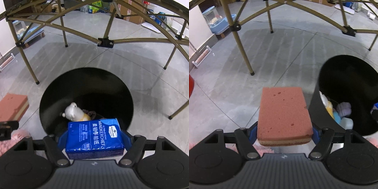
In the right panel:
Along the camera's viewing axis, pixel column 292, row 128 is 122 mm out.
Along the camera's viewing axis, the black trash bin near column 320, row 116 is 240 mm out.
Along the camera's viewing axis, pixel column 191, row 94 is 583 mm out.
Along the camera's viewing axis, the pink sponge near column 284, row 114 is 137 mm out.
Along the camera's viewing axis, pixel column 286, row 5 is 1090 mm out.
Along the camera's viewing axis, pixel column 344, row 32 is 257 mm out.
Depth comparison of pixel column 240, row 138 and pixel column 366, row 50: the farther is pixel column 366, row 50.
